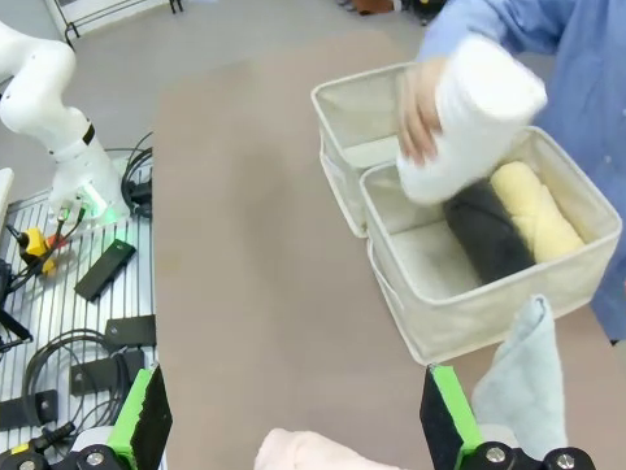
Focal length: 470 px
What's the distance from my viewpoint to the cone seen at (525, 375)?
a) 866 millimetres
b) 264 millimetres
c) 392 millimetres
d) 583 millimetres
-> c) 392 millimetres
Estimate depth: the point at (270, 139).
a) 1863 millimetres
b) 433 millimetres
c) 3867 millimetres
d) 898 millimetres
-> d) 898 millimetres
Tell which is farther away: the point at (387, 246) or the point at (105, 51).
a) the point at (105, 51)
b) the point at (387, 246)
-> a) the point at (105, 51)
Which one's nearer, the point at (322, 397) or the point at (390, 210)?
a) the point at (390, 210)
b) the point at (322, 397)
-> b) the point at (322, 397)
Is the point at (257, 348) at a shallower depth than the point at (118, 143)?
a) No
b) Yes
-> b) Yes
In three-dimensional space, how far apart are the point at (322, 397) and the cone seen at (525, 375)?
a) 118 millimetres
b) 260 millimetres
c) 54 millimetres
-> b) 260 millimetres
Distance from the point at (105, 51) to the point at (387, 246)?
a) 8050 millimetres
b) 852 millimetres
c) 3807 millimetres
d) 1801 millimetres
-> c) 3807 millimetres
